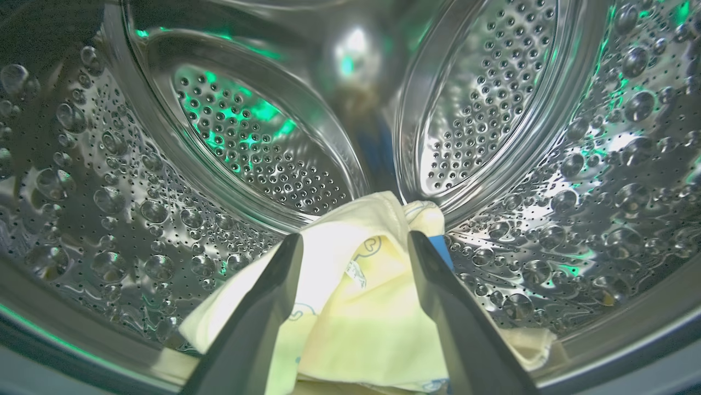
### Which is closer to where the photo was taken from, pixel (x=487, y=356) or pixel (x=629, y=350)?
pixel (x=487, y=356)

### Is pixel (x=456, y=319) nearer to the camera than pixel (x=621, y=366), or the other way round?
pixel (x=456, y=319)

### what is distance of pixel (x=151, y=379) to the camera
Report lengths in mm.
approximately 107 millimeters

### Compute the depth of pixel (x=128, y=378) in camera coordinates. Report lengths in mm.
approximately 104 millimeters

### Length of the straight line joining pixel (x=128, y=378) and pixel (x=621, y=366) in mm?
approximately 192 millimeters

